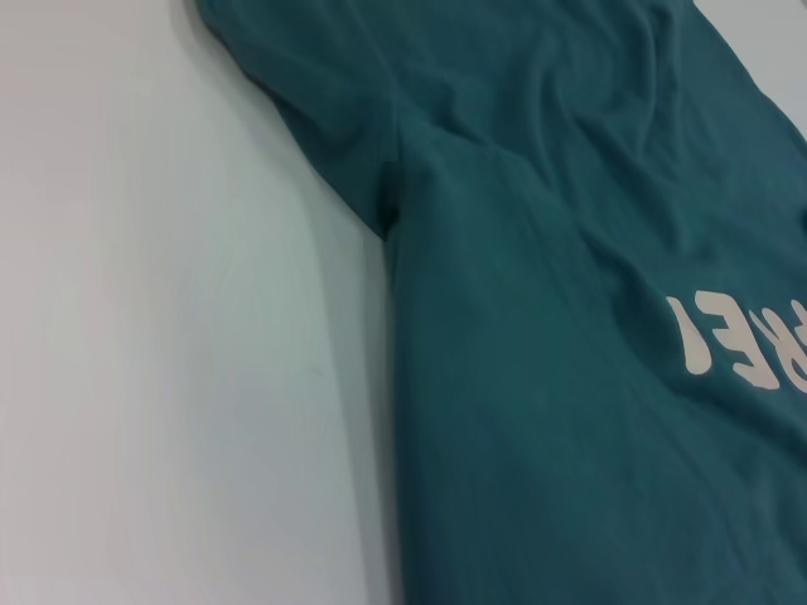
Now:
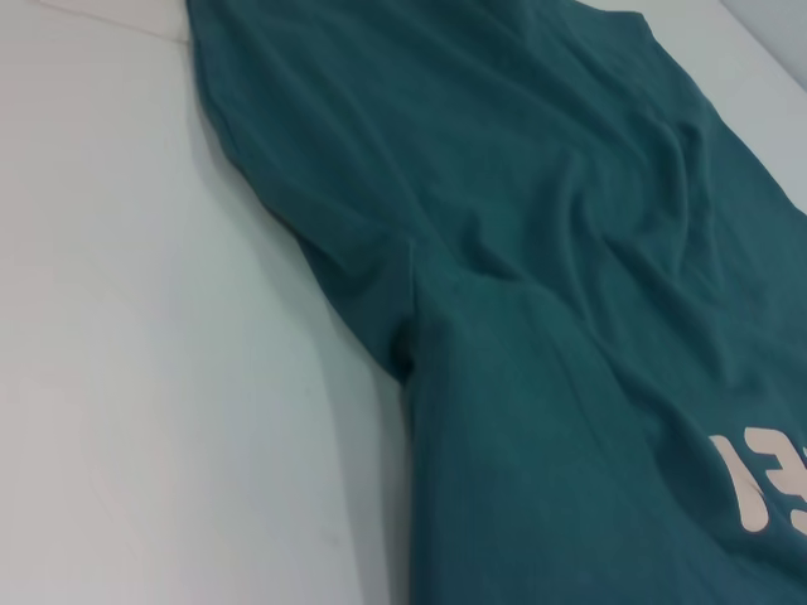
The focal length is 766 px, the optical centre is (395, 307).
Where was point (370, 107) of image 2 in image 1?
out of view
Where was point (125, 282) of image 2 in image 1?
[121, 138]
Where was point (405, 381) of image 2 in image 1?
[386, 237]
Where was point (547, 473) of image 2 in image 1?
[514, 316]
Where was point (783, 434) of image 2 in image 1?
[732, 298]
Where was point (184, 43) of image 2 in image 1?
out of view
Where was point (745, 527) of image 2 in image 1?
[689, 370]
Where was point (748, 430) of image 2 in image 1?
[699, 293]
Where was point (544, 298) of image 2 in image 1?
[515, 165]
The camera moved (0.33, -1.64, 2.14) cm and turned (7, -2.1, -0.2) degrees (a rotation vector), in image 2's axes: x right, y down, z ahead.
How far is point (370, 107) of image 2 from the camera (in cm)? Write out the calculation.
In image 1: out of view, so can't triangulate
Depth ~ 36.7 cm
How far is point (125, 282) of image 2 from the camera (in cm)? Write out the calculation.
In image 1: (121, 138)
Lens distortion: small
Without the rotation = (121, 138) rotated by (-7, 2.1, 0.2) degrees = (158, 235)
Parallax in y = 235 - 282 = -47 px
Pixels from centre = 235 - 307 = -72 px
Depth = (focal length * move down - pixels from centre * move ahead) / parallax = (766 * (-1.64) - (-72) * 2.14) / (-47) = (-1256.24 - (-154.08)) / (-47) = -1102.16 / (-47) = 23.5 cm
